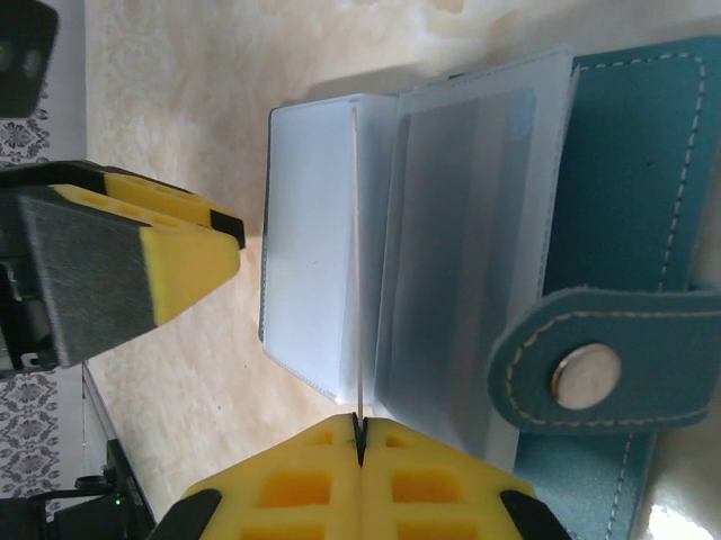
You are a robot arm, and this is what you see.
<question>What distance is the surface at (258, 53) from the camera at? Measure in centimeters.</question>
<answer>about 20.5 centimeters</answer>
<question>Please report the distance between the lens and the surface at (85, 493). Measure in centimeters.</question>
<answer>about 42.8 centimeters</answer>
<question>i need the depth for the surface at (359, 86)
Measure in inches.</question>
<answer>about 6.0 inches</answer>
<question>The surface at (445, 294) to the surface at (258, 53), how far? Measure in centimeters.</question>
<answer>about 16.3 centimeters</answer>
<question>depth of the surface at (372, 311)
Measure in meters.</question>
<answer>about 0.130 meters</answer>
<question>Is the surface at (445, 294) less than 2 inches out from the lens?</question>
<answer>no</answer>
